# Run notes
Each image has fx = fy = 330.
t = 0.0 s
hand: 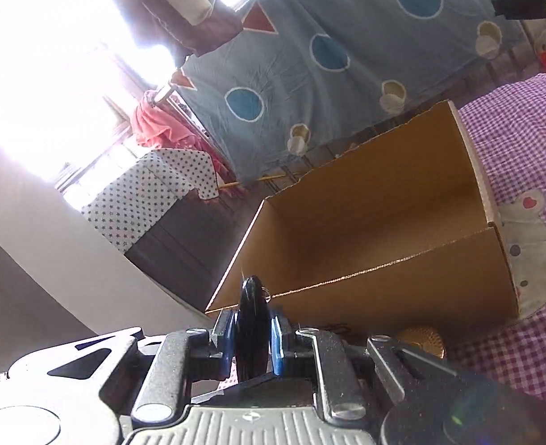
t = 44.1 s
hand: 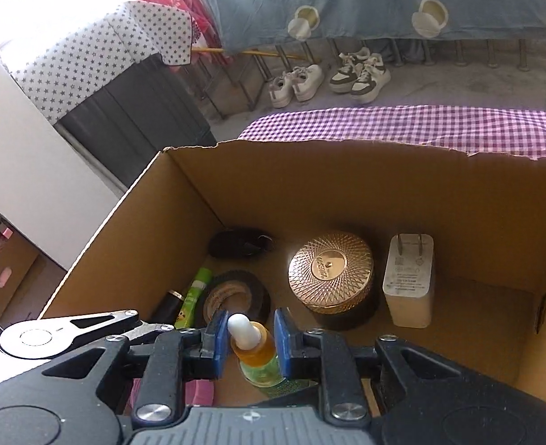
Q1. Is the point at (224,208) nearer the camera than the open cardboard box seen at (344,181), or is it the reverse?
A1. open cardboard box seen at (344,181)

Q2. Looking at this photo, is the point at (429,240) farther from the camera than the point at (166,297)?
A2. no

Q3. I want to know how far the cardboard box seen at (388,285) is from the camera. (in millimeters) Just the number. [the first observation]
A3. 220

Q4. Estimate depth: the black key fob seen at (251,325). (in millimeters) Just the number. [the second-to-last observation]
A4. 126

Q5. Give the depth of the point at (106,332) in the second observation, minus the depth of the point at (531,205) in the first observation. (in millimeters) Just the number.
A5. -109

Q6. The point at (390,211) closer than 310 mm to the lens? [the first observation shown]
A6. no

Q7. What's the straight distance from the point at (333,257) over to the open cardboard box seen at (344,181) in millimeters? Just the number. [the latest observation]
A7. 46

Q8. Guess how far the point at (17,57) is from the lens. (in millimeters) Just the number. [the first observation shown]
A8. 1460

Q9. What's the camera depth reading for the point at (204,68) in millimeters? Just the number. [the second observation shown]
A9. 1578

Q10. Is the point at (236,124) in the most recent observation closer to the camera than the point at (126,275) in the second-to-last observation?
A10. no

